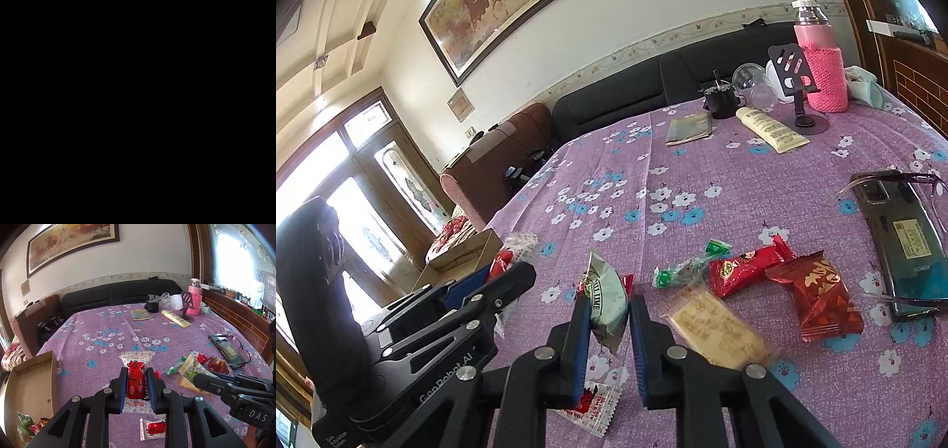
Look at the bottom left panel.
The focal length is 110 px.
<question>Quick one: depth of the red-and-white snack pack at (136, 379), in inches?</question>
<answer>4.1</answer>
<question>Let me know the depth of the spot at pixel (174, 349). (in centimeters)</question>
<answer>28.1</answer>
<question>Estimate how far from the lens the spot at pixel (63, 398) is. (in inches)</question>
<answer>6.5</answer>
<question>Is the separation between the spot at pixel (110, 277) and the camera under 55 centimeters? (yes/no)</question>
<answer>No.</answer>
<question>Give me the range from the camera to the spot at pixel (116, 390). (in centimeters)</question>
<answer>7.9</answer>
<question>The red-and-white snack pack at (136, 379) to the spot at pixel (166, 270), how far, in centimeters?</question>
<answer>181.5</answer>
